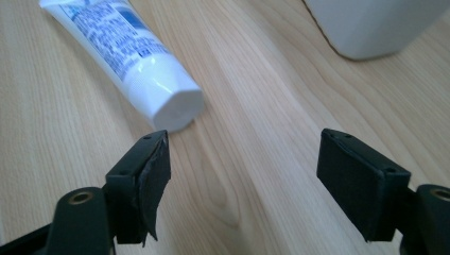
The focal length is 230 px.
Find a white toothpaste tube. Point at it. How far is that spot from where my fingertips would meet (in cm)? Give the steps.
Where the fingertips would meet: at (242, 140), depth ~ 11.2 cm
White toothpaste tube: at (103, 23), depth ~ 14.7 cm
Ahead = object depth - fingertip depth = 14.7 - 11.2 = 3.5 cm
Right of the fingertips ~ -8.6 cm
Down from the fingertips ~ -7.3 cm
Distance = sqrt(ahead**2 + right**2 + down**2) = sqrt(3.5**2 + (-8.6)**2 + (-7.3)**2) = 11.8 cm
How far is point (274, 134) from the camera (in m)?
0.159
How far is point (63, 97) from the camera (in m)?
0.160
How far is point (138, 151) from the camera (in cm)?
7.8
